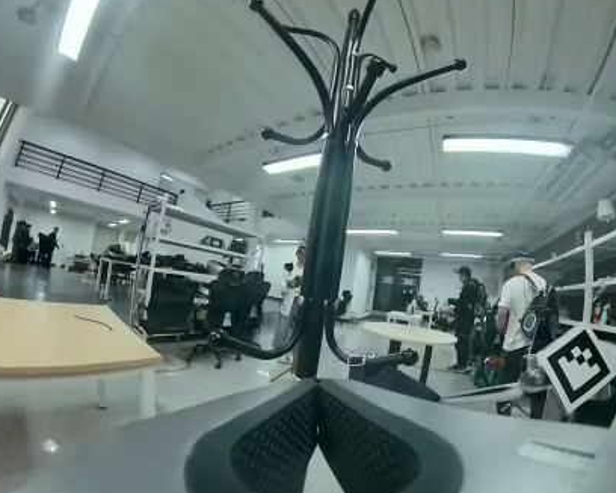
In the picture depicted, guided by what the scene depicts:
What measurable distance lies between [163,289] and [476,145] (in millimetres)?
3239

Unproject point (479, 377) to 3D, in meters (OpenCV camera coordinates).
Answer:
(2.308, 1.710, 2.296)

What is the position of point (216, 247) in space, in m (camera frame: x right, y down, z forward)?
(-1.472, -0.003, 3.544)

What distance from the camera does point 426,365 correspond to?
6.504 feet

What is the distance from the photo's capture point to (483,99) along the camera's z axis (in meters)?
1.47

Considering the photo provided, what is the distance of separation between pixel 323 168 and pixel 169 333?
2.48m

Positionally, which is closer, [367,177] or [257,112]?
[257,112]

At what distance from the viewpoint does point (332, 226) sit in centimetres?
30.6

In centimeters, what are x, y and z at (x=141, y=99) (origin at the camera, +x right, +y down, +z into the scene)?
(-191.8, -174.6, 209.5)

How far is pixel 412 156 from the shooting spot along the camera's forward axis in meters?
2.74

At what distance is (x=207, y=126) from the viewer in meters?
2.69

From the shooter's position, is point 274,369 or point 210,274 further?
point 210,274

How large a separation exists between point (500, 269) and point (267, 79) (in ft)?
20.22

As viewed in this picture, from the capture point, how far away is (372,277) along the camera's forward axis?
535.0 cm

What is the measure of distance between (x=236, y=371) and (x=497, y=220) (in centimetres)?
542.9

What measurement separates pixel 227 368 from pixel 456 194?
164.69 inches

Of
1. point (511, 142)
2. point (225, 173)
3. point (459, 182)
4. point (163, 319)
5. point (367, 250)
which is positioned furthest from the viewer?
point (367, 250)

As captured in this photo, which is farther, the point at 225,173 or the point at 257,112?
the point at 225,173

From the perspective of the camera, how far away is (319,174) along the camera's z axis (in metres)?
0.33

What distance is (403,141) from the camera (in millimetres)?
2485

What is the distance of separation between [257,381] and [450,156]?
3.49 meters

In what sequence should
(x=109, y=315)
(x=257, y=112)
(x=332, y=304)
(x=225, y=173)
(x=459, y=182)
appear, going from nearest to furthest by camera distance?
(x=332, y=304) → (x=109, y=315) → (x=257, y=112) → (x=459, y=182) → (x=225, y=173)

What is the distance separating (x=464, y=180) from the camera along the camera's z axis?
9.699 ft
